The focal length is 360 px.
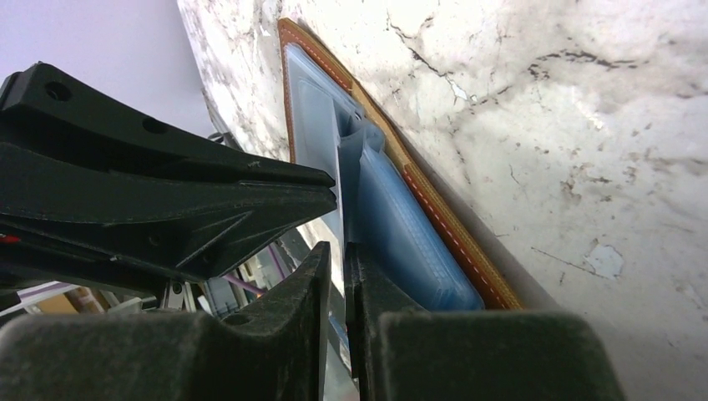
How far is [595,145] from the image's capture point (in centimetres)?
6.3

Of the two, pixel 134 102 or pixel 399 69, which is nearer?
pixel 399 69

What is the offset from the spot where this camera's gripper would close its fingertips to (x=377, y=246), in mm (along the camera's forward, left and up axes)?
(-20, -14, 3)

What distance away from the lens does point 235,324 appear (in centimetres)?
7.0

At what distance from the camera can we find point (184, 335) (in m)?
0.033

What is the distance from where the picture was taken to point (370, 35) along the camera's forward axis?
0.115 meters

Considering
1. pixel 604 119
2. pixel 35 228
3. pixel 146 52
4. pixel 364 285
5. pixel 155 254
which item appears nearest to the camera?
pixel 604 119

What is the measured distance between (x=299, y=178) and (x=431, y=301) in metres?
0.087

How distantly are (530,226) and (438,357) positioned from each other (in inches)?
2.45

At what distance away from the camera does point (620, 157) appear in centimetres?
6.0

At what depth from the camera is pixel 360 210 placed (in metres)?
0.135

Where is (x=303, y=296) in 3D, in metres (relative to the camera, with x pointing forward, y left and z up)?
(0.088, 0.013, -0.023)

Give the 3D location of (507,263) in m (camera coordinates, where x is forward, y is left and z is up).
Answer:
(0.095, -0.040, -0.016)

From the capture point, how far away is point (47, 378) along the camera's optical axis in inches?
1.19

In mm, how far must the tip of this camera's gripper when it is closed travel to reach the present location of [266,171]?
47

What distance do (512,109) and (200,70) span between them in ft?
2.095

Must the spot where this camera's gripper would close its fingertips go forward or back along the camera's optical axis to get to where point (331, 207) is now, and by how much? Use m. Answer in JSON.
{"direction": "forward", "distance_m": 0.020}

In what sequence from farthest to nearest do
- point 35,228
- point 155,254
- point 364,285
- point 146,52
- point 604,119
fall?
point 146,52 > point 155,254 > point 35,228 > point 364,285 > point 604,119

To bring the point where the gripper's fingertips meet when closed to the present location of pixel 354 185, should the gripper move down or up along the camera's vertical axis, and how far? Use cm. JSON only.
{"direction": "up", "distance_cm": 2.5}

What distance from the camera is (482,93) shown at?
82 millimetres

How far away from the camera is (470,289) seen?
9.9 cm

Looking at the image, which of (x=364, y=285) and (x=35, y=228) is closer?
(x=364, y=285)

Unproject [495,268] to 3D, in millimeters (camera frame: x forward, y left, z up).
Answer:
(99, -38, -18)

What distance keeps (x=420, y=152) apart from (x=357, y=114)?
0.104ft

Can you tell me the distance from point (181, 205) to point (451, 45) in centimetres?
11.2

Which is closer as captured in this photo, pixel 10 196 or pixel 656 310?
pixel 656 310

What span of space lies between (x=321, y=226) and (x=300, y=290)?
163mm
